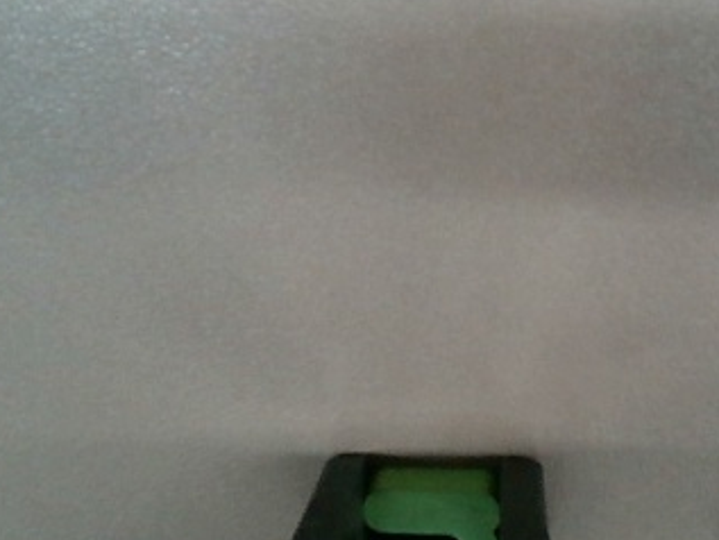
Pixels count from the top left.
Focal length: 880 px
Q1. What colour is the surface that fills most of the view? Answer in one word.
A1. Grey

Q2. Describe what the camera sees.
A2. A plain, pale surface fills nearly all of the view, with soft shadows across it. At the bottom edge there is a dark, black-looking part with two prongs, probably the gripper, and something bright green sits between them.

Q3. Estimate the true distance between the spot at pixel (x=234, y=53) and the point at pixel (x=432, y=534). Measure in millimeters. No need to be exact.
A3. 89

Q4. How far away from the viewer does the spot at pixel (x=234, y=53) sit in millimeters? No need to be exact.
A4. 145

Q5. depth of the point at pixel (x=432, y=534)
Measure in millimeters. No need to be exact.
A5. 159

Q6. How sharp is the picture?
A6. Soft and grainy, not very sharp

